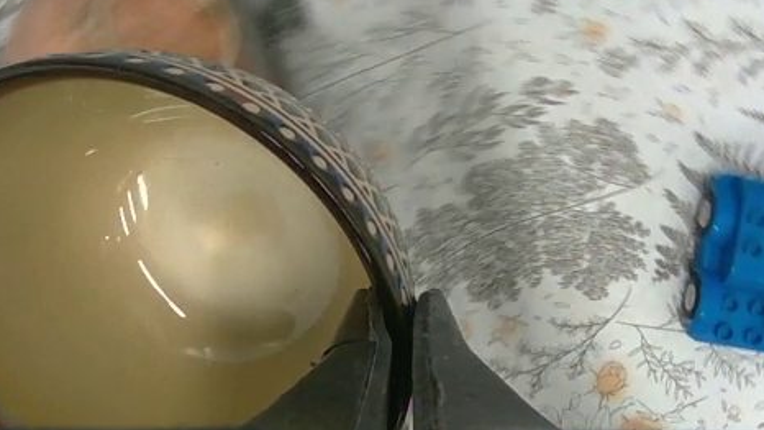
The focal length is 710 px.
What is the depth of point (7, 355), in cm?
16.7
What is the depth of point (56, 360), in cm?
17.3
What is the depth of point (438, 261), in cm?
42.6
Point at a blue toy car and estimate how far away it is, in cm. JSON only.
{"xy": [754, 214], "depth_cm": 37.6}
